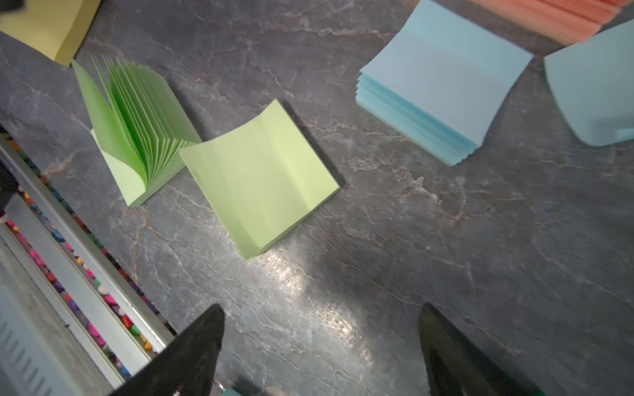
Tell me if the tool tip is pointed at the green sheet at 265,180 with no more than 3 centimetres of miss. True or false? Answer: False.
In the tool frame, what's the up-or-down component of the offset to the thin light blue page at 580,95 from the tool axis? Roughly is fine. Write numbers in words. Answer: Up eight centimetres.
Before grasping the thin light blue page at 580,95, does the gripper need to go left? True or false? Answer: False.
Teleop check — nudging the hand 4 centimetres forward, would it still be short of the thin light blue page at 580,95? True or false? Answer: True.
